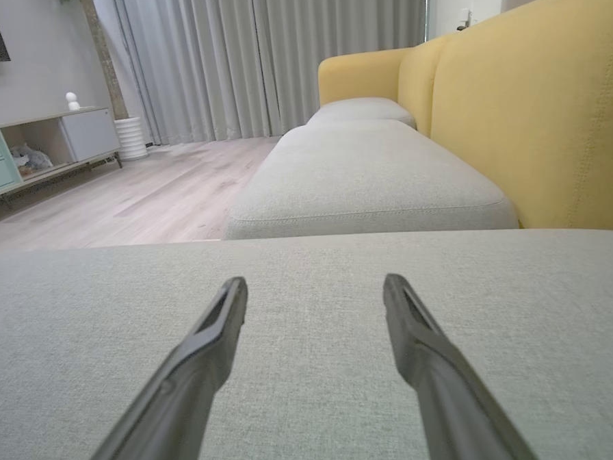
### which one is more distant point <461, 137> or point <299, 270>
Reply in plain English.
I'd go with point <461, 137>.

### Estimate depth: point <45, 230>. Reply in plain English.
Maybe 1.70 m.

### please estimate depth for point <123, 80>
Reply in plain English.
It's 3.57 m away.

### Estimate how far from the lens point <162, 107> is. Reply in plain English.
Around 3.79 m.

